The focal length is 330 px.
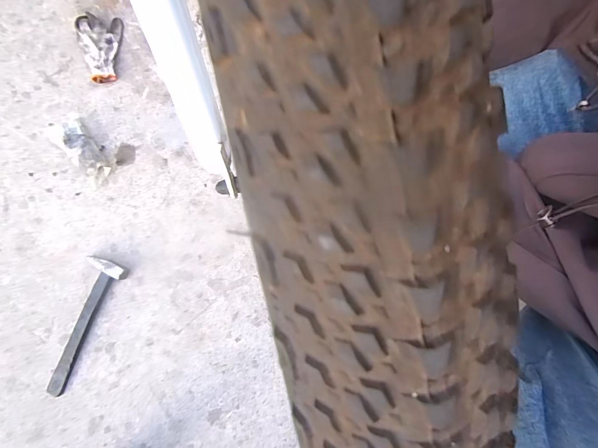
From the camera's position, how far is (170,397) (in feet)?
2.112

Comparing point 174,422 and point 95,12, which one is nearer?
point 174,422

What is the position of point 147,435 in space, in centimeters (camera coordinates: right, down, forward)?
(-28.6, 39.9, 62.9)

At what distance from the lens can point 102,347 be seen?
65.2 cm

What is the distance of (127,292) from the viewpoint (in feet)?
2.200

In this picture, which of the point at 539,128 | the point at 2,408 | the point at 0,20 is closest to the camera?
the point at 539,128

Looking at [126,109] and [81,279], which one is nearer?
[81,279]

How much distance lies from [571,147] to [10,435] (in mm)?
949

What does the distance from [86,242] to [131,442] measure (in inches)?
15.61

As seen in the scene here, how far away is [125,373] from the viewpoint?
649mm

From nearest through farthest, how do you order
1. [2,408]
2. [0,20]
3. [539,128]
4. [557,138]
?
[557,138] < [539,128] < [2,408] < [0,20]

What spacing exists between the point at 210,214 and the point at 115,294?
24.4 centimetres

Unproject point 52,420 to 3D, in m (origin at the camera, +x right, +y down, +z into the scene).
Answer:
(-0.464, 0.370, 0.629)

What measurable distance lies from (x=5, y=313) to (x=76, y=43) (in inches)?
23.59

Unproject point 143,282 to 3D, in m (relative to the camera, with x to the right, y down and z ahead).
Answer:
(-0.316, 0.119, 0.679)

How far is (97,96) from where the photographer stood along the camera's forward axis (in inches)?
29.26

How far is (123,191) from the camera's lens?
0.710m

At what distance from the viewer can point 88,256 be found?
0.677 metres

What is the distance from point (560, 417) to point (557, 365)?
0.057 metres

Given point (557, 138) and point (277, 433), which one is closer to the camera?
point (557, 138)

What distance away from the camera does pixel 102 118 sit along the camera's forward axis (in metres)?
0.737

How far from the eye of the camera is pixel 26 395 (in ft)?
2.076

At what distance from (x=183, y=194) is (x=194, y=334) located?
0.953 feet
